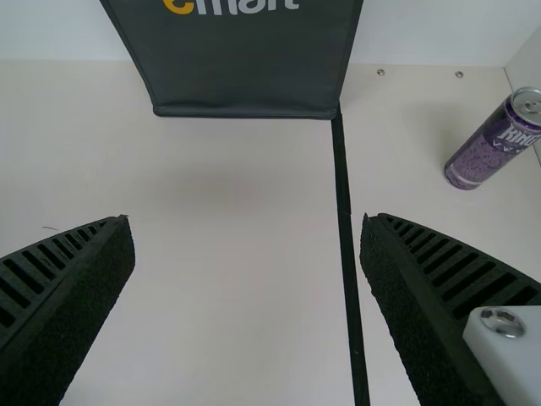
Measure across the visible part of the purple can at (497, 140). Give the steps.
Real size ≈ 5.3 cm
Edge pixels: (483, 124), (513, 157)
Size in pixels = √((513 - 483)² + (157 - 124)²) = 45 px
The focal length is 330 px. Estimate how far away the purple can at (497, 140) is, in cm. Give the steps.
Distance = focal length × real size / size in pixels = 330 × 5.3 / 45 = 38.9 cm
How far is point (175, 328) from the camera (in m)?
0.404
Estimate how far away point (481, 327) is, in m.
0.061
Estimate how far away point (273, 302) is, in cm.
41.9
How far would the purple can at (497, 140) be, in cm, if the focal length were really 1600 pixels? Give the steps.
Distance = focal length × real size / size in pixels = 1600 × 5.3 / 45 = 188.4 cm
